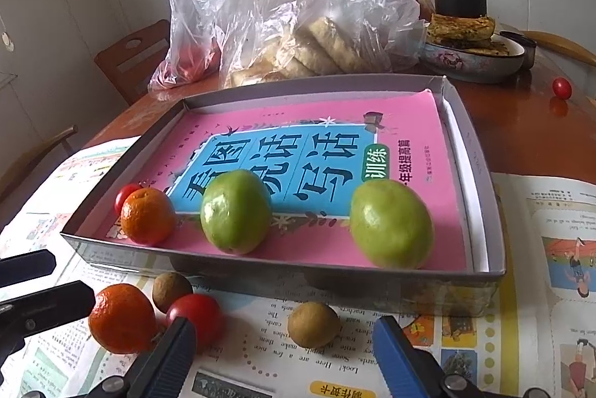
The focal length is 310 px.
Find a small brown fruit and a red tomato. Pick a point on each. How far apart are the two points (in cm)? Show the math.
Small brown fruit: pixel (313, 325), depth ≈ 13.6 cm
Red tomato: pixel (199, 309), depth ≈ 15.1 cm
Offset across the image ≈ 5.7 cm
Depth offset = 15.1 - 13.6 = 1.5 cm
Total distance = √(offset across the image² + depth offset²) = √(5.7² + 1.5²) = 5.9 cm
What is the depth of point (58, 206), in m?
0.330
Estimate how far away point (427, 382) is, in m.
0.074
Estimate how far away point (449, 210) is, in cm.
17.3
